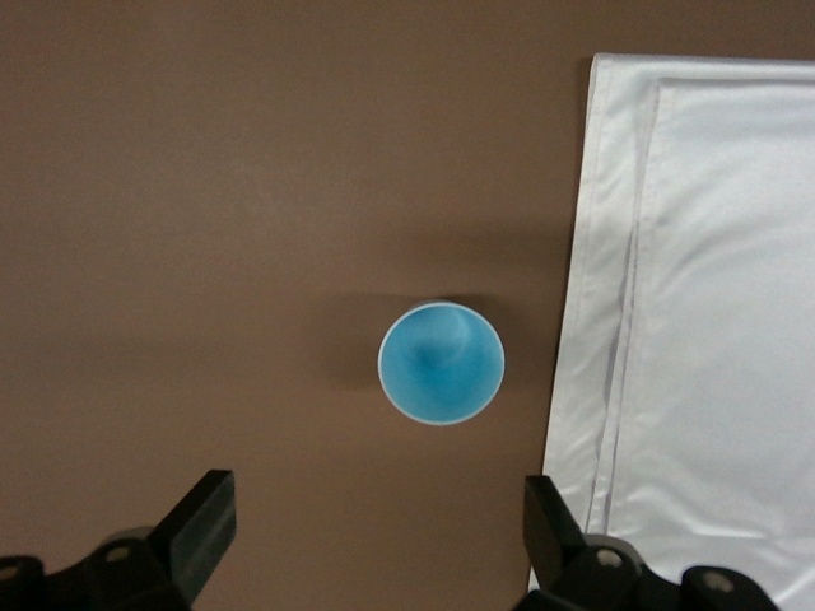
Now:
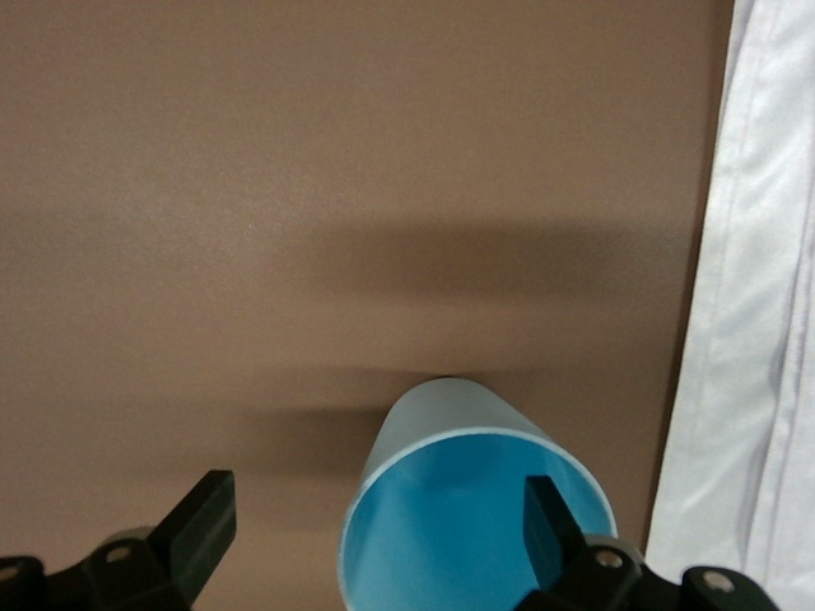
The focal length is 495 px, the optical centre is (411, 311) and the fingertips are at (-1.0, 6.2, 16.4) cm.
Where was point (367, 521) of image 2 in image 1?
[387, 370]
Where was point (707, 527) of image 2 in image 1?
[586, 385]
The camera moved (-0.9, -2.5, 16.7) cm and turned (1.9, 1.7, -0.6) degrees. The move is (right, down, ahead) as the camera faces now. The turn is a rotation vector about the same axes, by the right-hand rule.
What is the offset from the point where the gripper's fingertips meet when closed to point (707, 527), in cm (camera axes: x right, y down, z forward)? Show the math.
In image 1: (586, 385)
Lens distortion: small
Corrected for the turn = (586, 385) rotated by (-1.9, -1.7, 0.6) degrees = (570, 403)
Disparity in x = 570 − 707 = -137 px
Pixels from centre = 570 − 411 = 159 px
Depth = (focal length × move right − pixels from centre × move ahead) / disparity = (495 × (-0.9) − 159 × 16.7) / (-137) = (-445.5 − 2655.3) / (-137) = -3100.8 / (-137) = 22.6 cm
Right of the camera ≈ 13.6 cm
Down from the camera ≈ 10.1 cm
Offset = (right, down, depth) − fingertips = (13.6, 10.1, 22.6) − (-1.0, 6.2, 16.4) = (14.6, 3.9, 6.2) cm
Between the fingers? no
